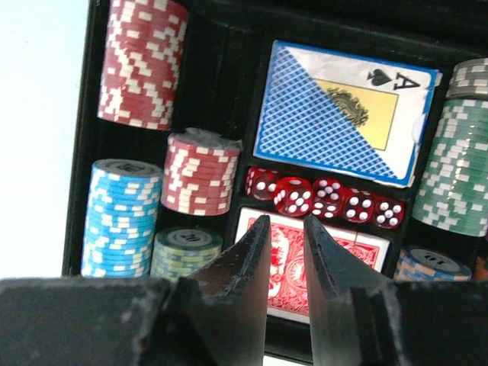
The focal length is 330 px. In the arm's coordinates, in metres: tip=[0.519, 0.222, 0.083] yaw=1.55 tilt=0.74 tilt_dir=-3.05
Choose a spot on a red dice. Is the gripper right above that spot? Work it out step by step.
Red dice: pixel (294, 190)
Where the gripper would land: (293, 204)
Error right in the image ≈ 0.002 m
Error up in the image ≈ 0.009 m
Image right, in the arm's axes = (cos(yaw), sin(yaw)) = (cos(1.55), sin(1.55)) = (0.021, 1.000)
Image up, in the arm's axes = (-sin(yaw), cos(yaw)) = (-1.000, 0.021)
Move = error right · image right + error up · image up = 0.002 · (0.021, 1.000) + 0.009 · (-1.000, 0.021) = (-0.009, 0.002) m
Goal = tip + move = (0.519, 0.222) + (-0.009, 0.002) = (0.510, 0.224) m
Distance to move = √((-0.009)² + 0.002²) = 0.009 m
Lined up (within 0.02 m)? 0.009 < 0.02, so yes
